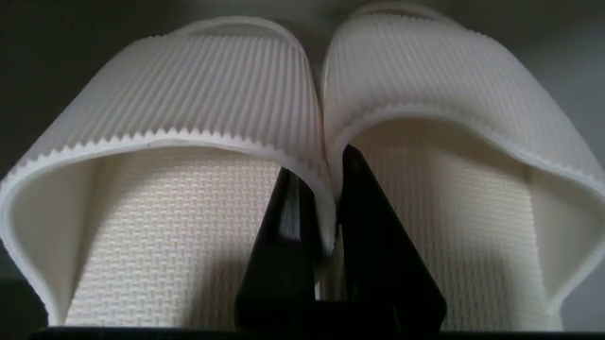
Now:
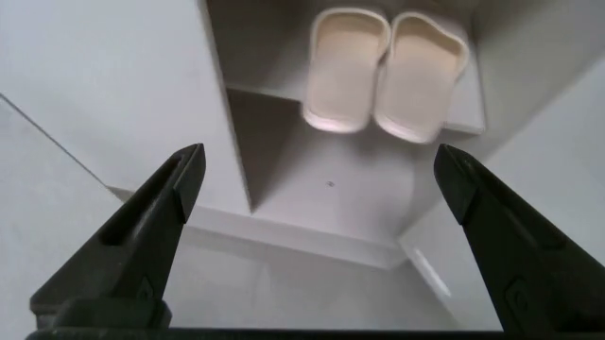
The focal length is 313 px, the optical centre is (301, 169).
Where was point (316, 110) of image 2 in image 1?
out of view
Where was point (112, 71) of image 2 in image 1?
out of view
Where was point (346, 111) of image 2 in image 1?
out of view
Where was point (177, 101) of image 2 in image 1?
out of view
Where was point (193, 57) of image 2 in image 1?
out of view
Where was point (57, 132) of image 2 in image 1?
out of view
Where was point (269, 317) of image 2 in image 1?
out of view
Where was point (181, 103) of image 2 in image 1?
out of view
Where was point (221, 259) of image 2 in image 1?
out of view
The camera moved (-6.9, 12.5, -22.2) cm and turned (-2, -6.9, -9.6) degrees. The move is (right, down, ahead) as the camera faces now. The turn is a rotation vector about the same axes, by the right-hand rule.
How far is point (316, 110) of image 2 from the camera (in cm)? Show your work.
In image 1: out of view, so can't triangulate
Estimated depth ≈ 31.8 cm
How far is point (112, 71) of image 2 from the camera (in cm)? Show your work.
In image 1: out of view, so can't triangulate
Estimated depth ≈ 27.1 cm
